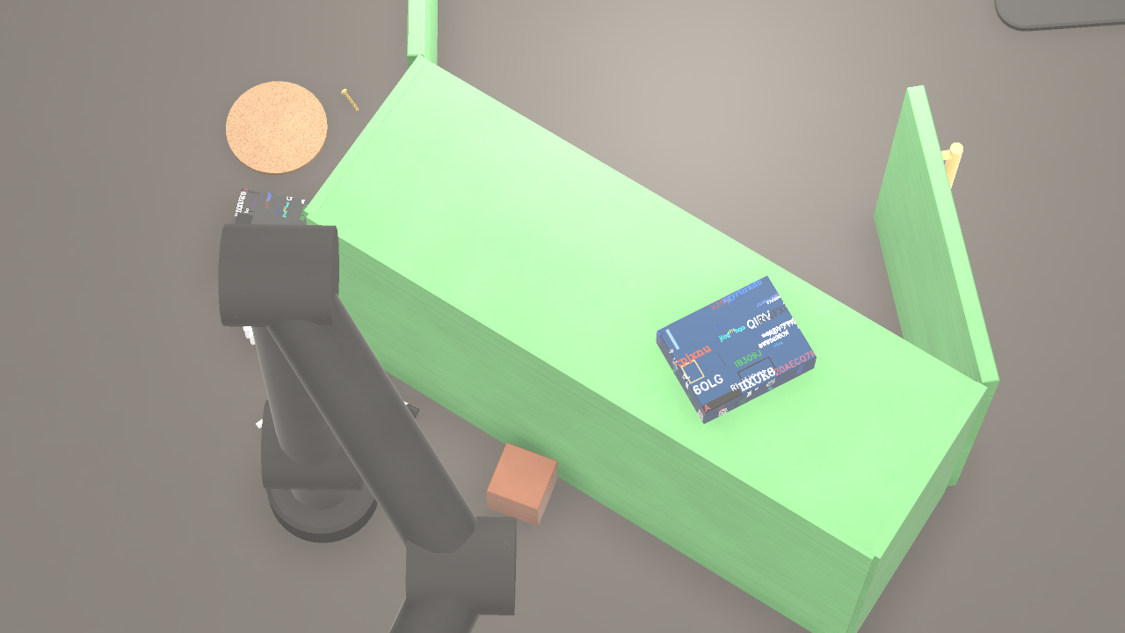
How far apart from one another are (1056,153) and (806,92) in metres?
0.231

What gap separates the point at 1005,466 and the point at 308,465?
60.6 centimetres

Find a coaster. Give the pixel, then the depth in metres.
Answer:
(276, 127), 2.616 metres

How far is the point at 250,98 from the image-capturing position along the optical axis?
2.627 metres

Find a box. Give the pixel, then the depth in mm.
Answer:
(736, 349), 2234 mm

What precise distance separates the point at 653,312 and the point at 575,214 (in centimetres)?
10.3

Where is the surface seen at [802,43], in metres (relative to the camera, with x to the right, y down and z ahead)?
(0.218, -0.248, 2.654)

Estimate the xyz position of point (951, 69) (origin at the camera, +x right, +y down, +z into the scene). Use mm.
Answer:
(353, -224, 2645)

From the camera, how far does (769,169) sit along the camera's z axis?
260.8cm

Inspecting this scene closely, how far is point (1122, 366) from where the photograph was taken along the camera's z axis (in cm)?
254.1

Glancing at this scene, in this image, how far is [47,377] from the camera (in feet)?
8.310

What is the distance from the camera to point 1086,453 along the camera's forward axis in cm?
251.2

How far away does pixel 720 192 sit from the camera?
2.599 meters

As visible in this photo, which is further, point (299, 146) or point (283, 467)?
point (299, 146)

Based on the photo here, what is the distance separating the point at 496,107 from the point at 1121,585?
671mm

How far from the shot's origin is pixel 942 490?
2.454 meters

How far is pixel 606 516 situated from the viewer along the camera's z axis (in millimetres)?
2489

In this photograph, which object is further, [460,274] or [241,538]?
[241,538]
